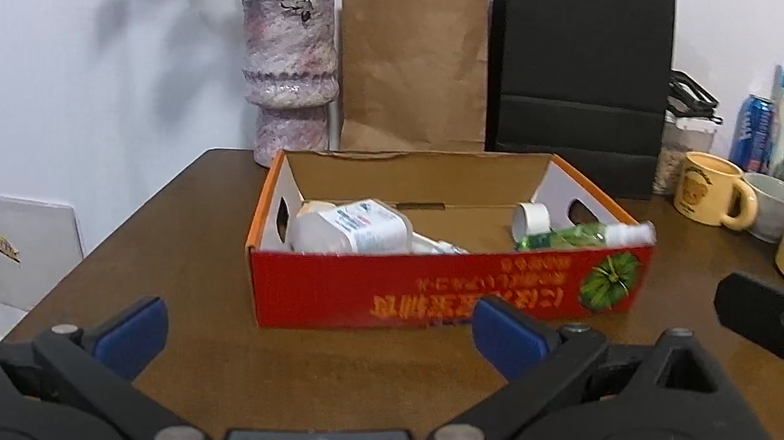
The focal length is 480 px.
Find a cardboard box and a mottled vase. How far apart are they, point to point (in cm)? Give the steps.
Cardboard box: at (458, 198), depth ≈ 55.6 cm
Mottled vase: at (291, 65), depth ≈ 60.2 cm
Difference across the image ≈ 26.3 cm
Depth difference = 60.2 - 55.6 = 4.6 cm
Total distance = sqrt(difference across the image^2 + depth difference^2) = sqrt(26.3^2 + 4.6^2) = 26.7 cm
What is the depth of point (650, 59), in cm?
51.8
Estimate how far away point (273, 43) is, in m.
0.59
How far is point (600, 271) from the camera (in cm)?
33.1
